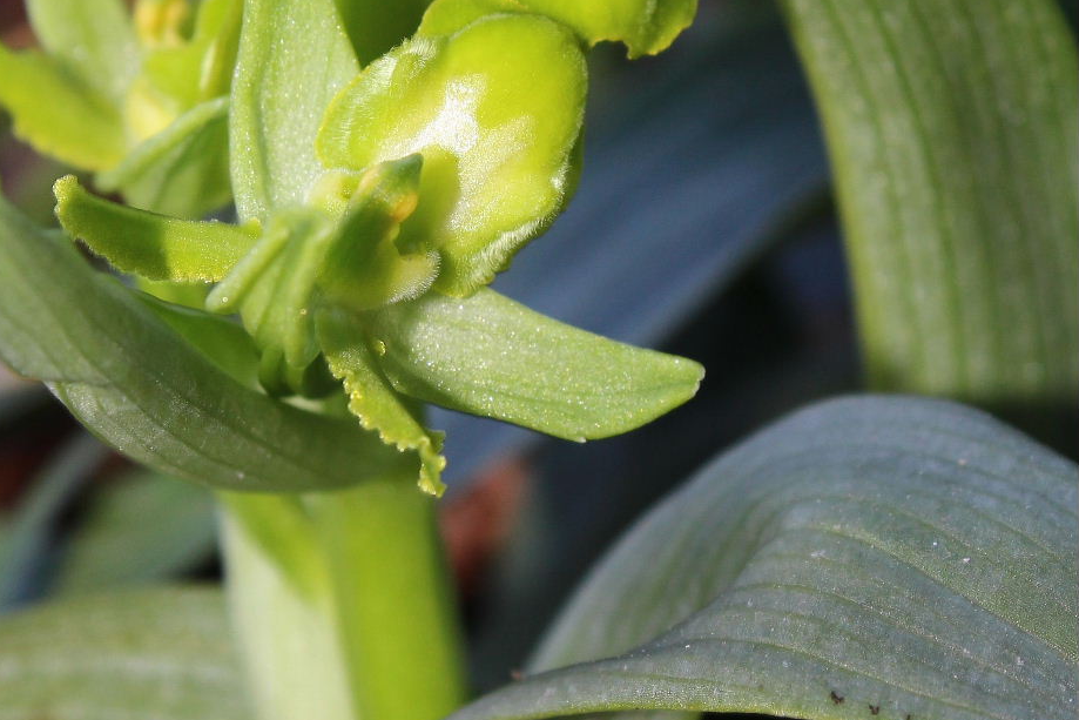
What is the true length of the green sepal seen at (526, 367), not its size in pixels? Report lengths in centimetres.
1.1 centimetres

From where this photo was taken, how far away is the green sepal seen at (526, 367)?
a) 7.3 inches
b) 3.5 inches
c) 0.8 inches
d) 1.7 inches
b

